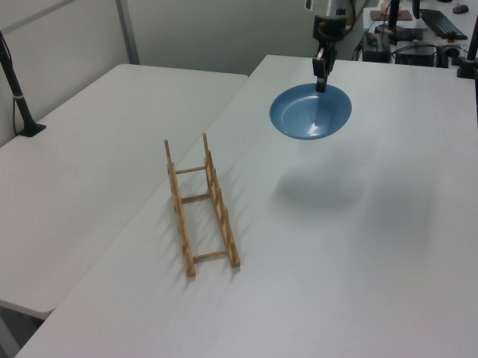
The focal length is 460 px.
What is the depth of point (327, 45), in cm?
108.4
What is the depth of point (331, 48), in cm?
111.7
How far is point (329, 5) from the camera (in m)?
1.03
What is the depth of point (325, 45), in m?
1.08
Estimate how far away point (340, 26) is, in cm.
106.0
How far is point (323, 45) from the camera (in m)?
1.08
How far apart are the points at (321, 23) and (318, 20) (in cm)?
1.4
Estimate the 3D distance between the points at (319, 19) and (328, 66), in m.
0.11
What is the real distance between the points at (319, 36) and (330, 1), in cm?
8.5
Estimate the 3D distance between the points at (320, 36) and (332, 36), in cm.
2.8
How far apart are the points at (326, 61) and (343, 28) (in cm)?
8.4
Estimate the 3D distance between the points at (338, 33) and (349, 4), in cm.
6.7
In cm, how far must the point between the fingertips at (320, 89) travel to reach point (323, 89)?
1.5
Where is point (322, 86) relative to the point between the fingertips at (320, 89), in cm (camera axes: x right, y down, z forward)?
0.0, -0.5, -2.2
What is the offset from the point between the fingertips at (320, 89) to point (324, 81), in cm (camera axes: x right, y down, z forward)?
0.5, -1.6, -2.3
